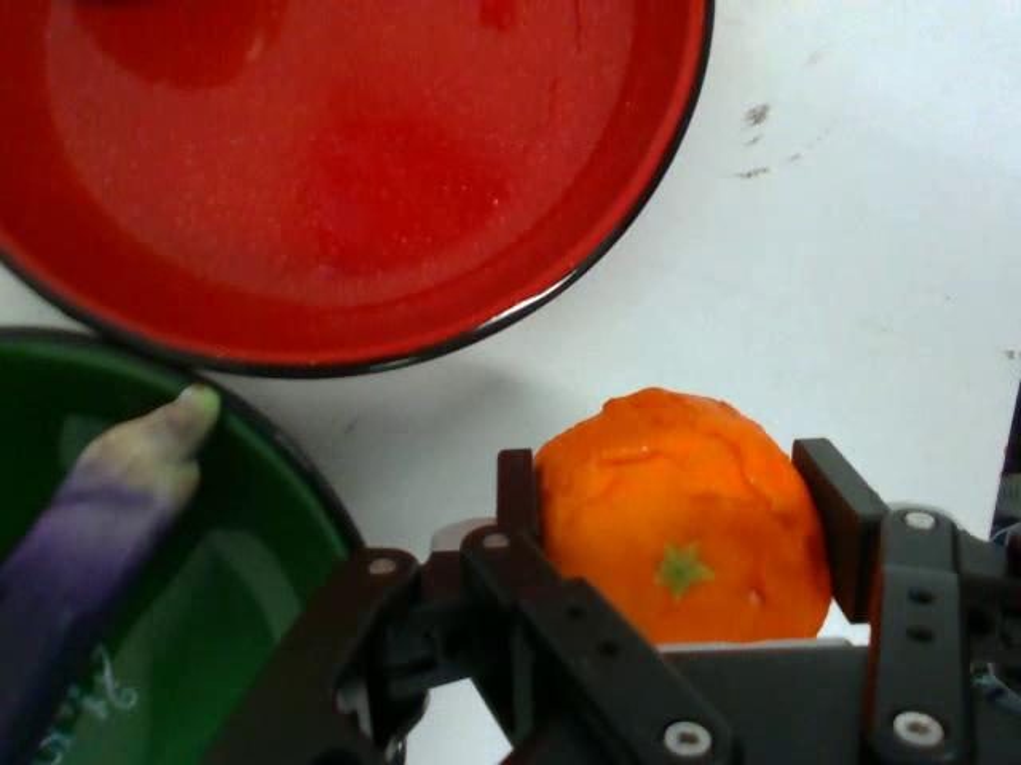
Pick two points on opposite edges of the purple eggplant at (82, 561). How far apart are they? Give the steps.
Physical span ≈ 3.0 cm
Endpoints: (29, 528), (126, 589)
Span in the image = √((126 − 29)² + (589 − 528)²) = 115 px
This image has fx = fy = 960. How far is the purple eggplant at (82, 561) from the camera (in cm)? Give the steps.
Depth = focal length × physical span / span in the image = 960 × 3.0 / 115 = 25.0 cm
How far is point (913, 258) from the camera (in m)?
0.33
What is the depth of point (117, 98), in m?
0.32
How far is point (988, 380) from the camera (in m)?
0.33
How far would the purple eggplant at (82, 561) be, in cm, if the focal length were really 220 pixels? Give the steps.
Depth = focal length × physical span / span in the image = 220 × 3.0 / 115 = 5.7 cm
